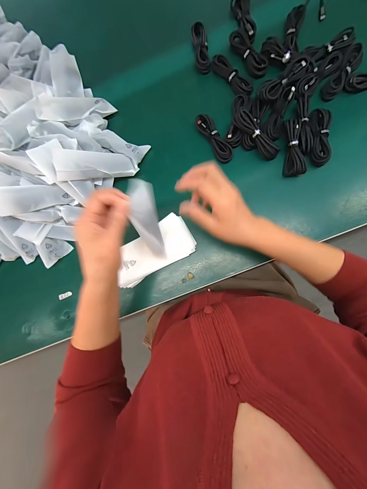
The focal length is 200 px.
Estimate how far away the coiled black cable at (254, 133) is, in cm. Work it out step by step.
Endpoints: (237, 111), (275, 158)
Physical size ~ 11.5 cm
Apparent size = sqrt((275 - 237)**2 + (158 - 111)**2) = 60 px
Depth = focal length * physical size / apparent size = 200 * 11.5 / 60 = 38.3 cm
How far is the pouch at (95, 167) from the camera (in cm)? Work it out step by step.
Endpoints: (54, 167), (137, 167)
Physical size ~ 16.0 cm
Apparent size = 137 - 54 = 83 px
Depth = focal length * physical size / apparent size = 200 * 16.0 / 83 = 38.6 cm
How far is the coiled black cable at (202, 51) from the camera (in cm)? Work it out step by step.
Endpoints: (196, 21), (204, 74)
Physical size ~ 11.6 cm
Apparent size = sqrt((204 - 196)**2 + (74 - 21)**2) = 54 px
Depth = focal length * physical size / apparent size = 200 * 11.6 / 54 = 43.0 cm
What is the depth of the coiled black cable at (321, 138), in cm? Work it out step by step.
Endpoints: (320, 108), (320, 167)
Physical size ~ 11.1 cm
Apparent size = 167 - 108 = 59 px
Depth = focal length * physical size / apparent size = 200 * 11.1 / 59 = 37.6 cm
